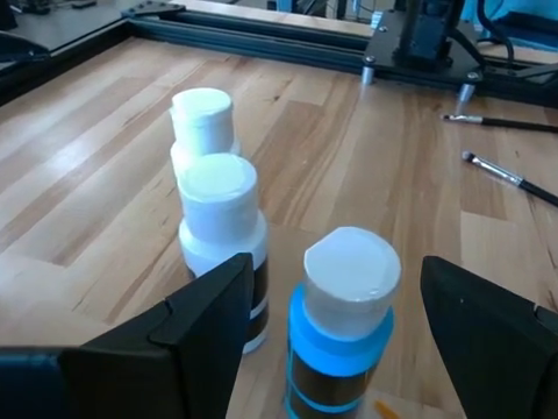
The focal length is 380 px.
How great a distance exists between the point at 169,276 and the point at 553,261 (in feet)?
0.78

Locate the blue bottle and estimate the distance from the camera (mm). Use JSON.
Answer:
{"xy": [340, 320], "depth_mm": 101}

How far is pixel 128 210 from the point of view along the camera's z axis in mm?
261

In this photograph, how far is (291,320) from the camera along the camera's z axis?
4.65 inches

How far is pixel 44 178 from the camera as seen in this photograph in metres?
0.28

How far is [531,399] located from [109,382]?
0.211ft

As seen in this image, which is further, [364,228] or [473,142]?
[473,142]

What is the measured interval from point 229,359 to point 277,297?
0.414 feet

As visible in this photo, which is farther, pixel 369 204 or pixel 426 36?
pixel 426 36

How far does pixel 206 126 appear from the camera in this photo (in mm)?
164

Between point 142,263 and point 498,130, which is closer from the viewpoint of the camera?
point 142,263

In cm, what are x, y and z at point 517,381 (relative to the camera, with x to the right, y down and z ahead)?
(4.2, 3.0, 6.2)

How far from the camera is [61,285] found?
0.22m

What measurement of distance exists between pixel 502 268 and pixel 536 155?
0.15 meters

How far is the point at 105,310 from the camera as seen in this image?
0.671 ft

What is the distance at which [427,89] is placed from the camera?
15.96 inches

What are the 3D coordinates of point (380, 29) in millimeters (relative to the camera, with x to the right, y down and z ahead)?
(129, -228, 468)

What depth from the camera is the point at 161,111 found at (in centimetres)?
36.1
